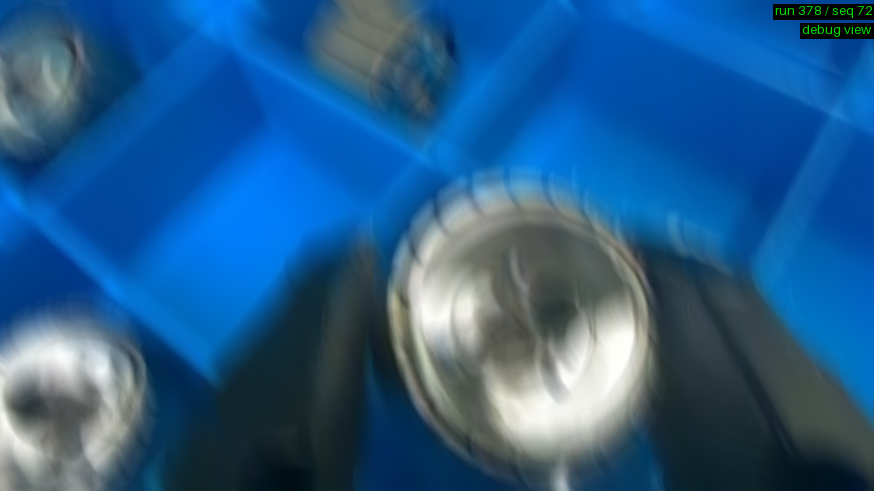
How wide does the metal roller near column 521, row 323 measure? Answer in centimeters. Approximately 3.7 centimeters
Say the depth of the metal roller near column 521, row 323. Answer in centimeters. Approximately 8.8 centimeters
